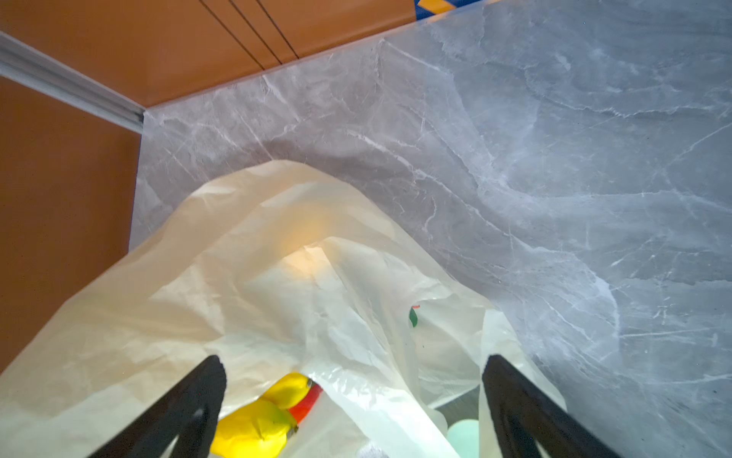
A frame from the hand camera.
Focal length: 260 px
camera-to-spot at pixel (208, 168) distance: 45.6 cm
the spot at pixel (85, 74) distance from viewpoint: 47.3 cm
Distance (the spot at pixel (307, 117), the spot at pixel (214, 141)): 19.0 cm
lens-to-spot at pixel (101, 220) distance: 51.2 cm
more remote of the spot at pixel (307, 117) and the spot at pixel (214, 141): the spot at pixel (214, 141)
